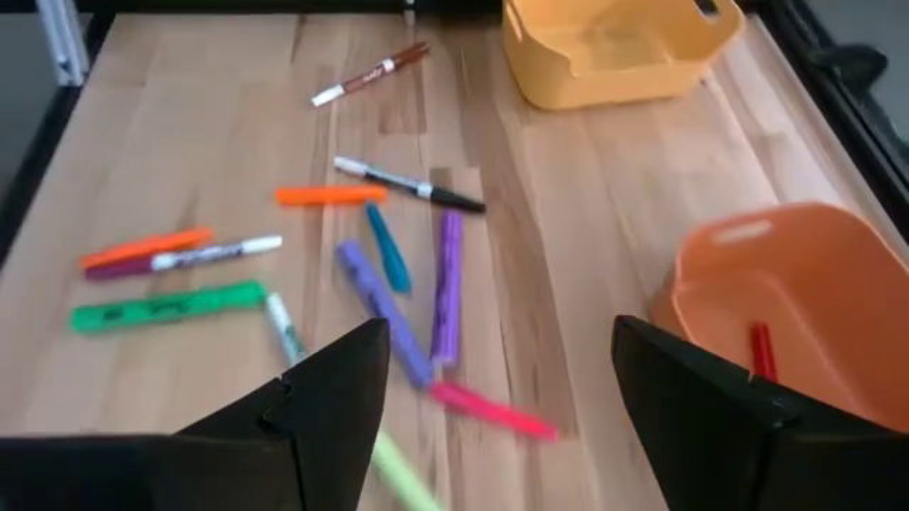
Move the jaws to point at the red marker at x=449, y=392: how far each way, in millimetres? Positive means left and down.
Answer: +20, +132
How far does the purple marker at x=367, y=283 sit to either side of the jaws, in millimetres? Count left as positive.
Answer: +80
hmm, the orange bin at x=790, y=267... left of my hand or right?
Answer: right
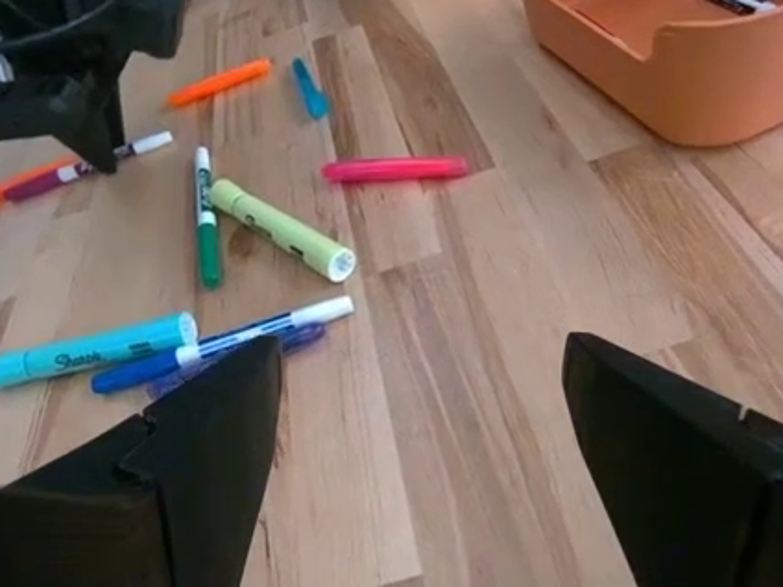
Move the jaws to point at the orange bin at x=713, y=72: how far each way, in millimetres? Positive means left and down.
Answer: -136, -39
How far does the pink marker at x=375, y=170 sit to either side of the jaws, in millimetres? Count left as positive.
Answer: +10
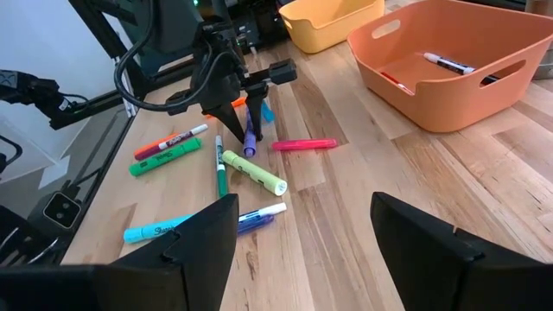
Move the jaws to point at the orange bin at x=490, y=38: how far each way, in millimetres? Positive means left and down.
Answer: -245, -71
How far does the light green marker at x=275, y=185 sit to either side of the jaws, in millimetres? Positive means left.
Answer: +19
